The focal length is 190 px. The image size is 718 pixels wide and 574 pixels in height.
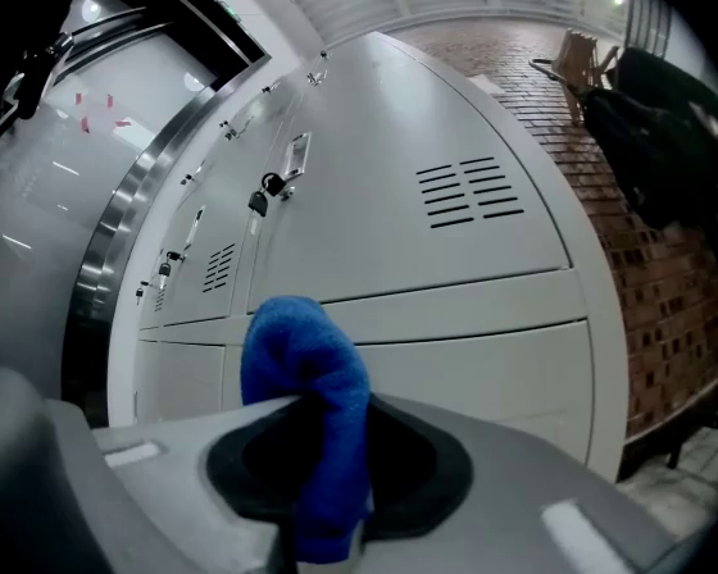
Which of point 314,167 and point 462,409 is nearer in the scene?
point 462,409

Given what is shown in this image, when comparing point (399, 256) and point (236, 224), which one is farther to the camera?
point (236, 224)

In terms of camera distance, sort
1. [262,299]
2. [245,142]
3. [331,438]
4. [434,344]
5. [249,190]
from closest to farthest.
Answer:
[331,438] → [434,344] → [262,299] → [249,190] → [245,142]

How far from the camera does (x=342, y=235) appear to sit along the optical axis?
154 millimetres

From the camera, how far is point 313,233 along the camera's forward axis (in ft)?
0.552

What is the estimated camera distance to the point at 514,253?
101 millimetres

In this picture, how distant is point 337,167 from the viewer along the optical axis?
18.8 centimetres

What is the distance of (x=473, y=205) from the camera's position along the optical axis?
0.394 feet

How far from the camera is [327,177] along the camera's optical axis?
189 millimetres

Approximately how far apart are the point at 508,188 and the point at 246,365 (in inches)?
7.93

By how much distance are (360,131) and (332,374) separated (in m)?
0.254

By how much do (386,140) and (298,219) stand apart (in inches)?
4.87

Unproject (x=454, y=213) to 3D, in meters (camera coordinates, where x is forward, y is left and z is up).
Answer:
(0.124, -0.066, 0.051)

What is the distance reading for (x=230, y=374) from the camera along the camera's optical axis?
156 millimetres

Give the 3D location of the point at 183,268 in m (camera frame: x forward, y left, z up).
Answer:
(0.290, 0.336, 0.041)

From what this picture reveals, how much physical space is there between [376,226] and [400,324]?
7.6cm

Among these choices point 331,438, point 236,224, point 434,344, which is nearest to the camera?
point 331,438

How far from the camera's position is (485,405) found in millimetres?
83

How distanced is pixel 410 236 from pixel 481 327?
73 mm

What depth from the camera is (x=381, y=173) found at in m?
0.161

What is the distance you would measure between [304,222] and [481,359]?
0.178m

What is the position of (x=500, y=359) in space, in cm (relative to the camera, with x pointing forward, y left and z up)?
(8.8, -7.6, -3.7)

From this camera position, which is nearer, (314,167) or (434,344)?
(434,344)
